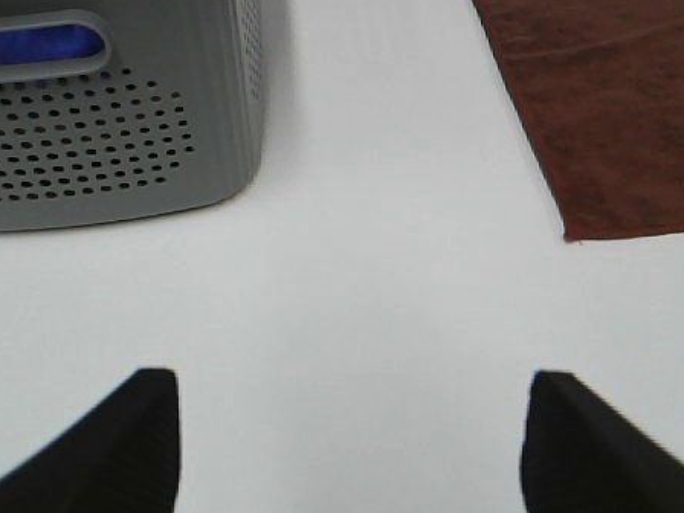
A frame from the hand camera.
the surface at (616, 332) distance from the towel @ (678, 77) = 23.7 centimeters
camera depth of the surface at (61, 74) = 36.4 centimeters
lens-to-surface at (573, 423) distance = 10.0 centimeters
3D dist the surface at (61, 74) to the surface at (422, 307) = 22.5 centimeters
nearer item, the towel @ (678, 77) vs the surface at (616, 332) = The surface at (616, 332)
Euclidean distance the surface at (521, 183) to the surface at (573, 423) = 40.3 centimeters
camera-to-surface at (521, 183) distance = 48.7 centimeters
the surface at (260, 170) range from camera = 50.1 centimeters
